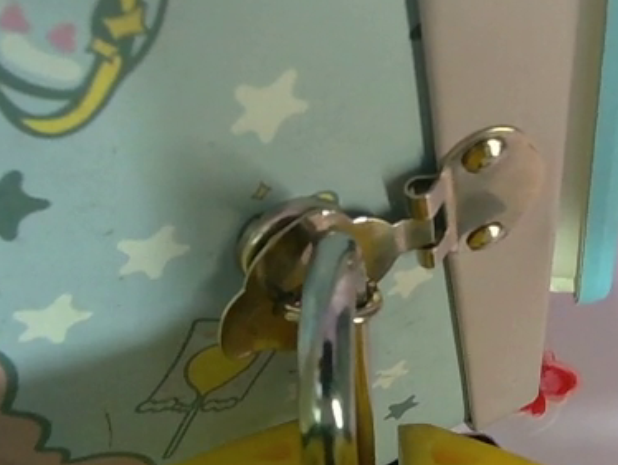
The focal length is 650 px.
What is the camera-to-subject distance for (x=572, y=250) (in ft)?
1.173

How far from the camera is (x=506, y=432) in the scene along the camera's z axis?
64.8 centimetres

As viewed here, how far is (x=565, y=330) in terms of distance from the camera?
26.49 inches

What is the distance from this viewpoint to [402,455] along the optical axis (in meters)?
0.082

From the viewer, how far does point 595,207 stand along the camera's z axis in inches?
12.88

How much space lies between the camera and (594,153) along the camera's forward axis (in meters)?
0.306

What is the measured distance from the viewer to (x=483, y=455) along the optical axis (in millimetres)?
78

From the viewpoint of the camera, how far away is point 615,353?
0.650 metres
